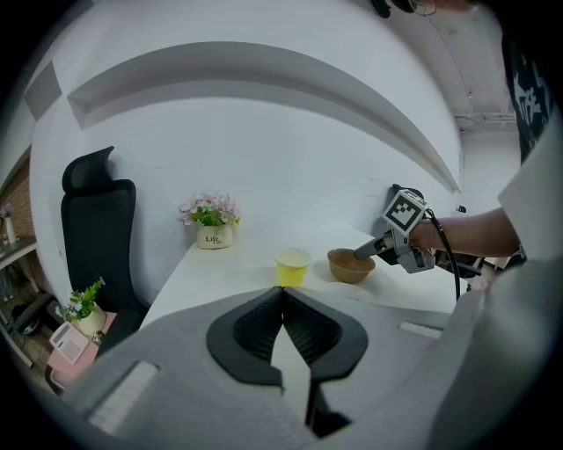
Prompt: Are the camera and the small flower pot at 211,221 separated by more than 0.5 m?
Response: no

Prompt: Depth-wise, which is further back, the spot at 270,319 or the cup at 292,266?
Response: cup at 292,266

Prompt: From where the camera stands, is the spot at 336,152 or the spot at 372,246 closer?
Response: spot at 372,246

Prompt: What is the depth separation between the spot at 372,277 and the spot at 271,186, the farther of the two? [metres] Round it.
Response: 0.25

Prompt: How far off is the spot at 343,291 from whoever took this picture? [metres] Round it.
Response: 0.24

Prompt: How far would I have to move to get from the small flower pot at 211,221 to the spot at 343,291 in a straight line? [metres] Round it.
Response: 0.40

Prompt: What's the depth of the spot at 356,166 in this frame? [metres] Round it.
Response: 0.63

